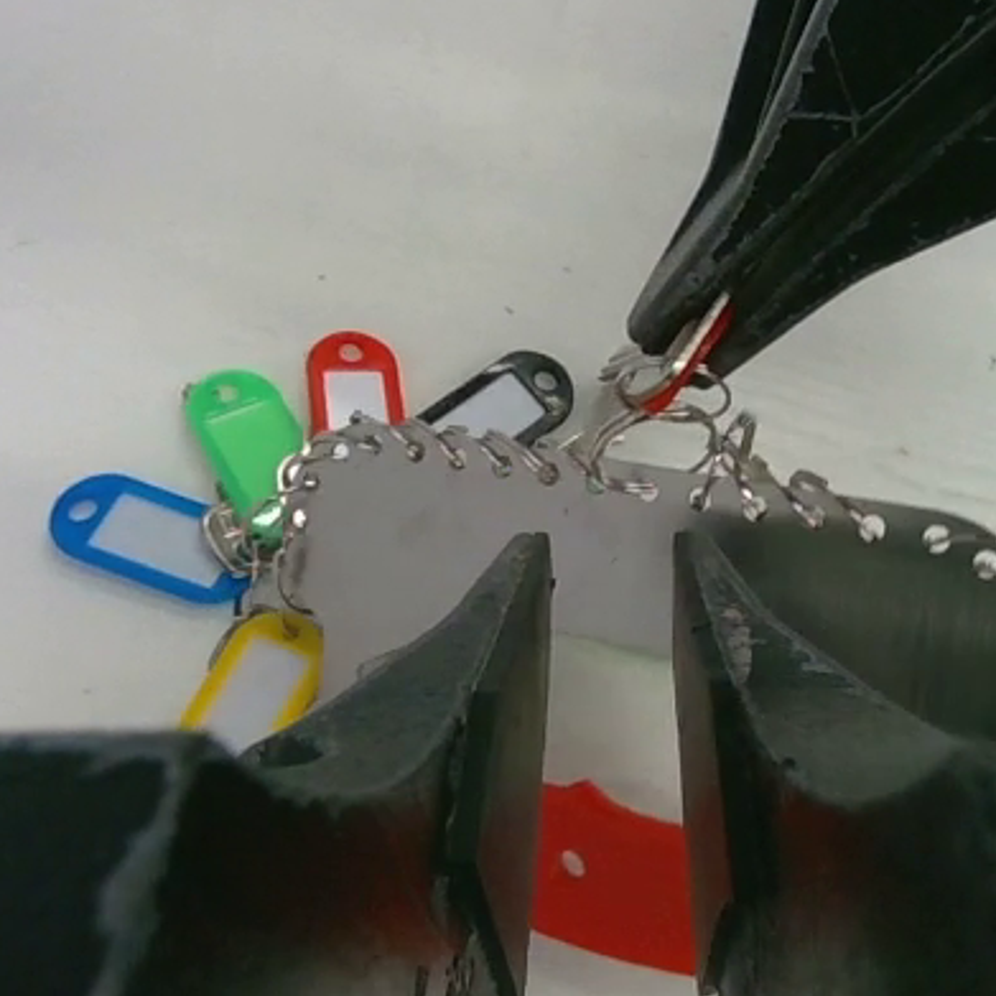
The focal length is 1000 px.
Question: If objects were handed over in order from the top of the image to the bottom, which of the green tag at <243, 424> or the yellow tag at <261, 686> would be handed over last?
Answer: the yellow tag

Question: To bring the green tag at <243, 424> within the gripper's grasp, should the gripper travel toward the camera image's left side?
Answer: yes

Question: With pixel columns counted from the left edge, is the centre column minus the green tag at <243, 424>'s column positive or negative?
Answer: positive

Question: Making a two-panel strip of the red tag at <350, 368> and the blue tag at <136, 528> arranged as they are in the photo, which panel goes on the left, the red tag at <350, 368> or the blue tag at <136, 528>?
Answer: the blue tag

